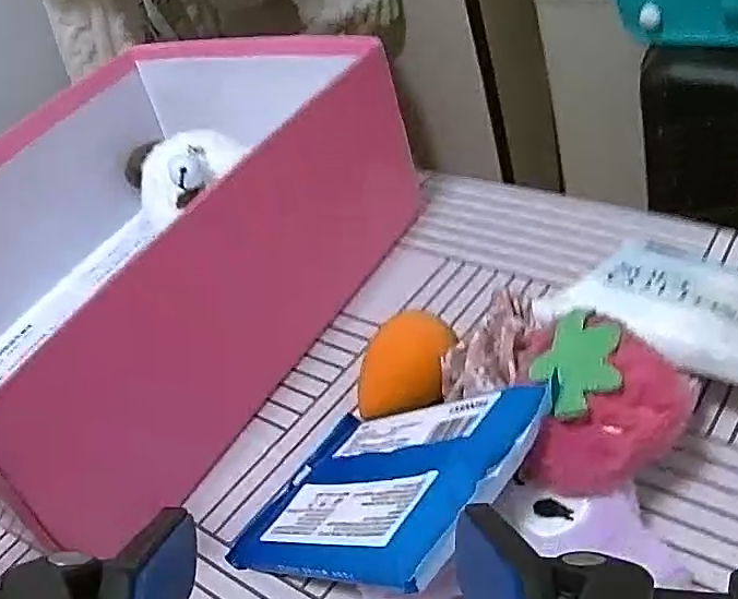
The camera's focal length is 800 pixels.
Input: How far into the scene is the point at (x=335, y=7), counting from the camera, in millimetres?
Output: The point at (x=335, y=7) is at a depth of 1334mm.
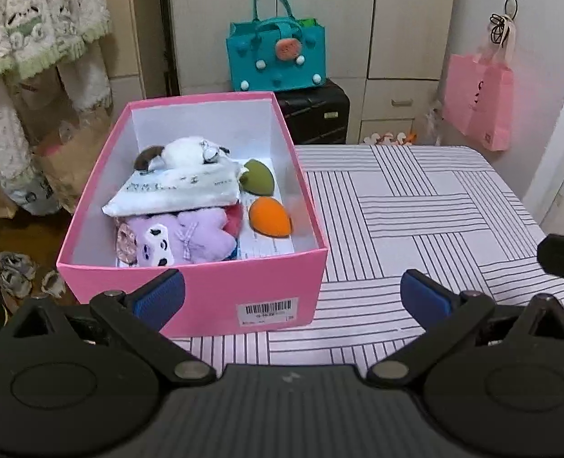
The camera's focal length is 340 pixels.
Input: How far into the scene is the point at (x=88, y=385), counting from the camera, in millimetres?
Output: The point at (x=88, y=385) is at a depth of 50mm.
